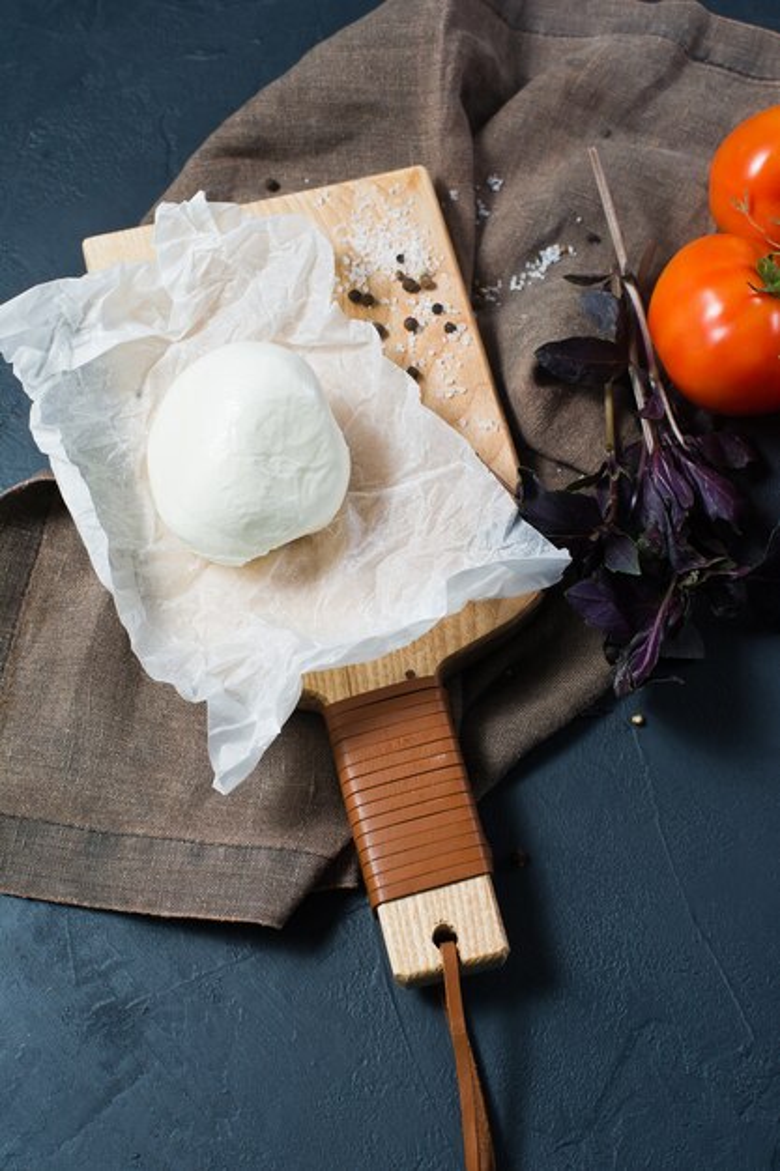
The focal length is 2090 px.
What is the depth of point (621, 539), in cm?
82.7
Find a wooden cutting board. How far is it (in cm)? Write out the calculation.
Location: (404, 678)
Edges: (371, 178), (433, 975)
Span in pixels = sqrt((433 - 371)^2 + (975 - 178)^2) = 799 px
True span: about 31.7 cm
Depth = focal length * true span / span in pixels = 2090 * 31.7 / 799 = 82.9 cm
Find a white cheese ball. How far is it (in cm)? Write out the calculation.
Location: (245, 453)
Edges: (231, 563), (262, 343)
Span in pixels = sqrt((262 - 231)^2 + (563 - 343)^2) = 222 px
True span: about 8.7 cm
Depth = focal length * true span / span in pixels = 2090 * 8.7 / 222 = 81.9 cm
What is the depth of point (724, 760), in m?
0.862
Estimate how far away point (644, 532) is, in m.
0.839
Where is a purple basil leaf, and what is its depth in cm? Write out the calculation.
Location: (648, 648)
Edges: (618, 694), (678, 599)
Span in pixels = sqrt((678 - 618)^2 + (694 - 599)^2) = 112 px
True span: about 4.4 cm
Depth = focal length * true span / span in pixels = 2090 * 4.4 / 112 = 82.1 cm
